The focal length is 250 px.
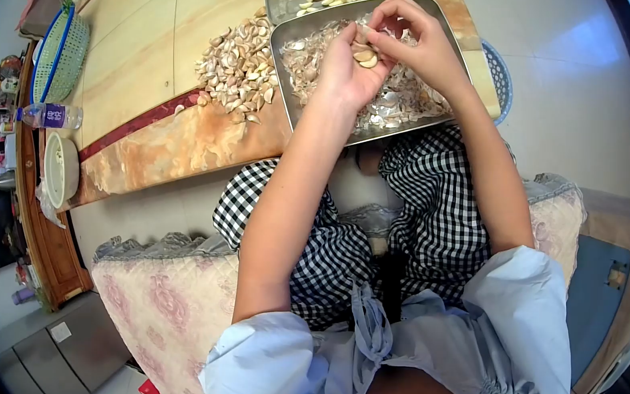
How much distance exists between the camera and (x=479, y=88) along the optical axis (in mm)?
297

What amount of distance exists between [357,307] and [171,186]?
948 mm

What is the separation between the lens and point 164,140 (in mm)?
385

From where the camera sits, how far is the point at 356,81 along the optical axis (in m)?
0.215

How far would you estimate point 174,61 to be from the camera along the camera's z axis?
13.97 inches

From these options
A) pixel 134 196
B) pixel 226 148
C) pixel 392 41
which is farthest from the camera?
pixel 134 196

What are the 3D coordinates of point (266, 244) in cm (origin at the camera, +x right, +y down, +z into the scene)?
(-5.0, 4.9, 24.6)

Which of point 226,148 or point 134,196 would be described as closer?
point 226,148

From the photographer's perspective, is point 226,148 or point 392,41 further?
point 226,148

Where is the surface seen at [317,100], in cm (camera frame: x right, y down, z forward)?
(0.2, -8.7, 21.3)

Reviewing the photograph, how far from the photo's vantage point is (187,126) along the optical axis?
1.221 ft

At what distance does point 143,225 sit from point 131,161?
75.7cm

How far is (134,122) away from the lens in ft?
1.295

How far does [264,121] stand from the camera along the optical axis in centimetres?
34.8

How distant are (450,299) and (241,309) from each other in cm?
32.3

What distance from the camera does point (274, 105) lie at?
0.343 metres

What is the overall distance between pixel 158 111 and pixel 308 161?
34.7cm

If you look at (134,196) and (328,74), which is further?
(134,196)

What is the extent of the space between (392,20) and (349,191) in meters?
0.652

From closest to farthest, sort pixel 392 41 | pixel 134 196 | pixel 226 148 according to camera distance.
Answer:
pixel 392 41, pixel 226 148, pixel 134 196

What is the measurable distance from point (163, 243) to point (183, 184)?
314 millimetres

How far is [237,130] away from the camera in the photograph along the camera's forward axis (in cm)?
35.7

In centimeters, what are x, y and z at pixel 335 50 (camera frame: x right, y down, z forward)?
(1.9, -14.0, 20.6)
